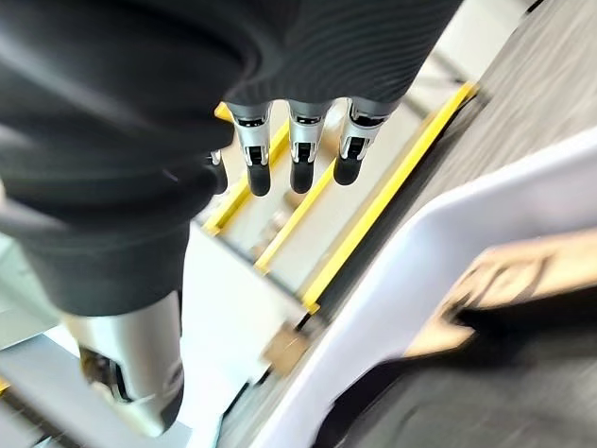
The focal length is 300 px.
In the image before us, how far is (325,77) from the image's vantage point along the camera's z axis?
80mm

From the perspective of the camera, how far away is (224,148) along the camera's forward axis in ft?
0.236

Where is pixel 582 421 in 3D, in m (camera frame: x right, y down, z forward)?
(0.130, 0.090, 0.135)

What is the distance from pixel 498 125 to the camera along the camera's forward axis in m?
1.464

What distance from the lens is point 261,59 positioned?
0.064 meters

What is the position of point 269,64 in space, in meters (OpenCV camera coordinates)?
(-0.007, -0.036, 0.069)

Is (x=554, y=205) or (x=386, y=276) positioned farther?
(x=386, y=276)

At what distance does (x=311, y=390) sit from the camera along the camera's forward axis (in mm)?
334

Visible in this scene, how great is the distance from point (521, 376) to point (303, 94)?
0.640ft

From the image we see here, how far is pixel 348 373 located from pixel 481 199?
9.22 inches

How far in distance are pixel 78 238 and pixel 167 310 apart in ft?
0.107

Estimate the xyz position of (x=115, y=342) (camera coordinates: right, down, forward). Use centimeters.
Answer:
(-4.7, 3.1, 7.4)

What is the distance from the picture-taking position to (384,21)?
67 millimetres

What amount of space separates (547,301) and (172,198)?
218 millimetres

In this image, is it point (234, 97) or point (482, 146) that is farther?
point (482, 146)

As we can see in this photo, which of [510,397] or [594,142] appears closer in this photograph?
[510,397]

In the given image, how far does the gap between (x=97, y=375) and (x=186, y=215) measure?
0.172 feet

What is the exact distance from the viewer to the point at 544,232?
26.9cm

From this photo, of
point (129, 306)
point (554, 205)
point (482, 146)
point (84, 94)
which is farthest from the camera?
point (482, 146)

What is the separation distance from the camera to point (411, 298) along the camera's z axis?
361 mm

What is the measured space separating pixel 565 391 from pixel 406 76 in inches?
6.84

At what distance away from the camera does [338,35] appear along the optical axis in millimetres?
67

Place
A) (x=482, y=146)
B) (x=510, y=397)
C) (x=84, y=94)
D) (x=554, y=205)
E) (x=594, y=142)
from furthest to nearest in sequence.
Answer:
(x=482, y=146) → (x=554, y=205) → (x=594, y=142) → (x=510, y=397) → (x=84, y=94)
